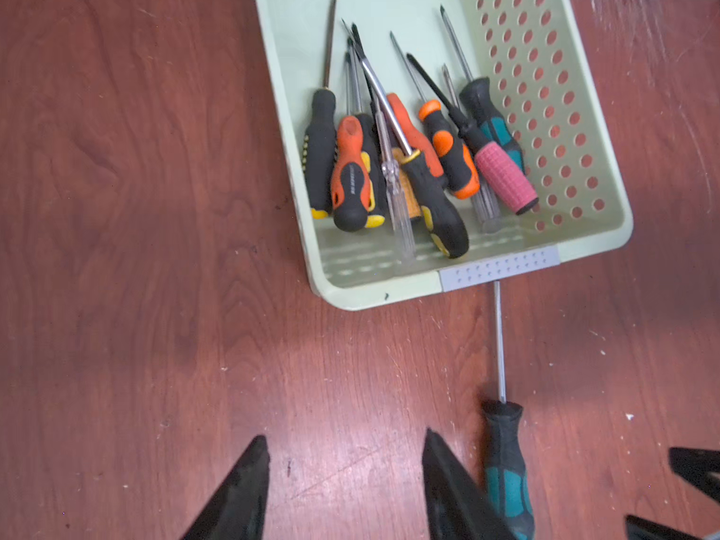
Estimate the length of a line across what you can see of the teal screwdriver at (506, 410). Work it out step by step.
Real span ≈ 2.7 cm
Opposite edges: (484, 413), (522, 409)
Apparent span = √((522 − 484)² + (413 − 409)²) = 38 px
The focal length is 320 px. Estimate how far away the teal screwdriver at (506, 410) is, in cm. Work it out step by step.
Distance = focal length × real span / apparent span = 320 × 2.7 / 38 = 22.7 cm
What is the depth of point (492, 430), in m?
0.232
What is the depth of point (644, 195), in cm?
31.8
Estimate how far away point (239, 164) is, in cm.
23.2
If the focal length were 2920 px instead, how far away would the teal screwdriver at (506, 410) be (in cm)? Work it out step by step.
Distance = focal length × real span / apparent span = 2920 × 2.7 / 38 = 207.5 cm
